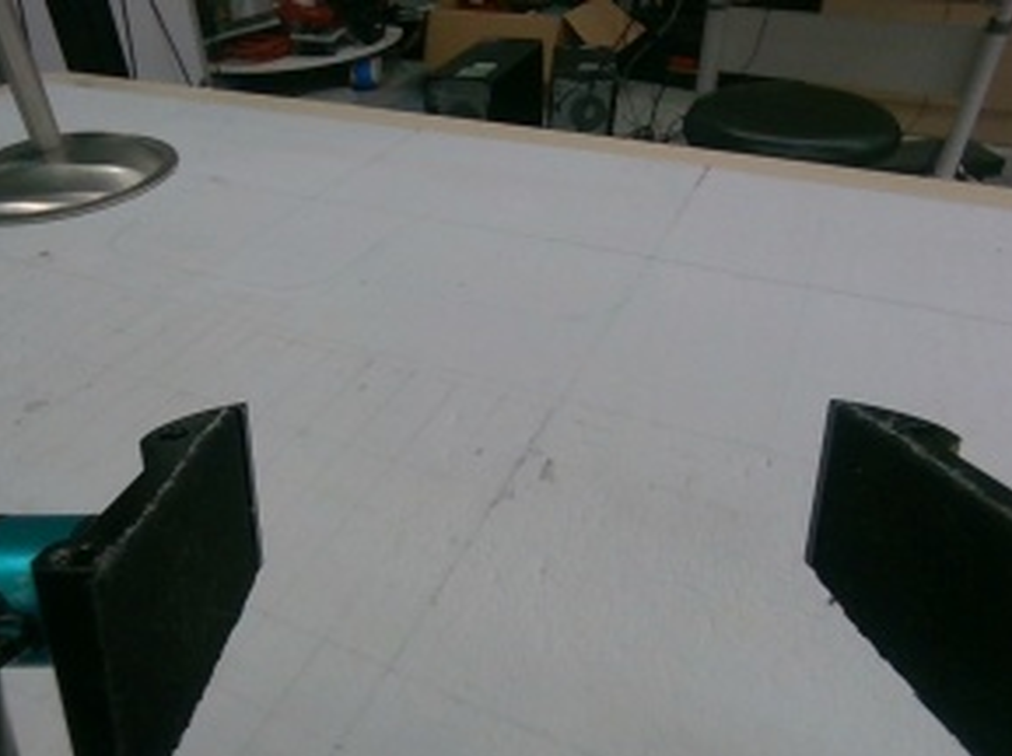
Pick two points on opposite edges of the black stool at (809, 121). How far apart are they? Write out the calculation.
True span ≈ 30.3 cm
Edges: (693, 106), (901, 134)
Span in pixels = √((901 - 693)² + (134 - 106)²) = 210 px
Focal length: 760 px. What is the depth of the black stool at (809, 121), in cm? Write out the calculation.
Depth = focal length × true span / span in pixels = 760 × 30.3 / 210 = 109.7 cm
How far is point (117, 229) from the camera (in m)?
0.423
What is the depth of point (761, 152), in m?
1.096
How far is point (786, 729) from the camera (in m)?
0.183
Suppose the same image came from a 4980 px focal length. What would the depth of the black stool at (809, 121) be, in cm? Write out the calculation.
Depth = focal length × true span / span in pixels = 4980 × 30.3 / 210 = 718.5 cm
